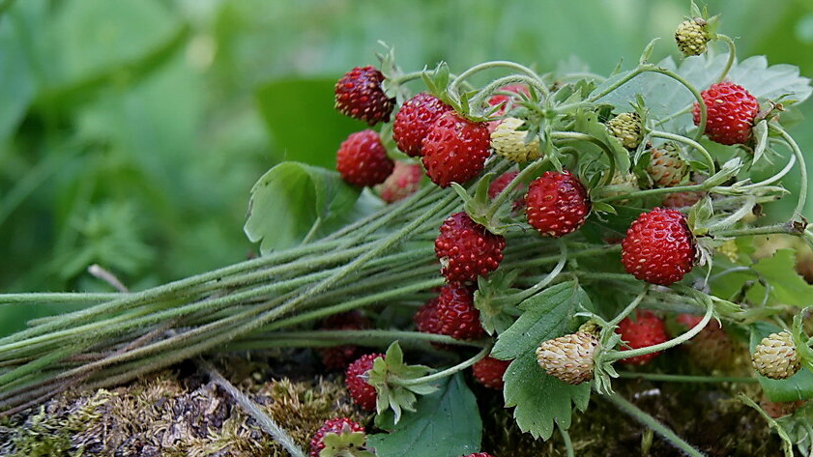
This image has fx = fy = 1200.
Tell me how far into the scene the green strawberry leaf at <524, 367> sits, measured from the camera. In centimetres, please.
18.9 centimetres
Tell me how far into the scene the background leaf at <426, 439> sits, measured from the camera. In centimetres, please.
19.6 centimetres
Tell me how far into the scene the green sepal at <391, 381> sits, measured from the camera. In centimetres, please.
19.1 centimetres
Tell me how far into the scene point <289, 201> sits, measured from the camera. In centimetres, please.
21.2 centimetres
